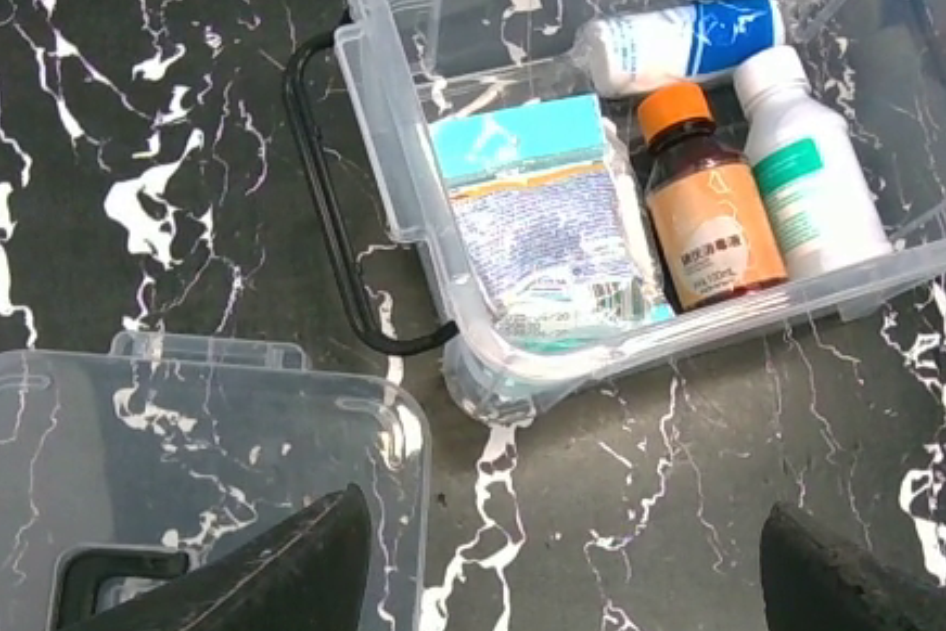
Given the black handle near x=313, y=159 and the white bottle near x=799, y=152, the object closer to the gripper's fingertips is the black handle.
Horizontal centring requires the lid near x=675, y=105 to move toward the left.
